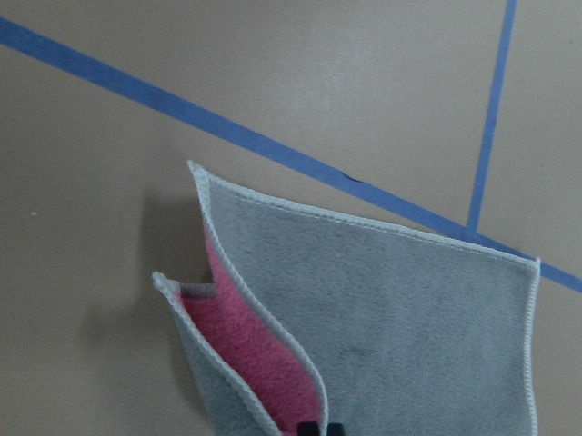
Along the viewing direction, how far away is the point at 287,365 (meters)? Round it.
0.17 meters

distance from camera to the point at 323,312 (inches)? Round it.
8 inches

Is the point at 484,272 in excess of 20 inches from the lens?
no

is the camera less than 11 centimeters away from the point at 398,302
no

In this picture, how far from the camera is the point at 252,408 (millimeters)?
167 millimeters

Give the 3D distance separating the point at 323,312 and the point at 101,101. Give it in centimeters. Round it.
14 centimeters

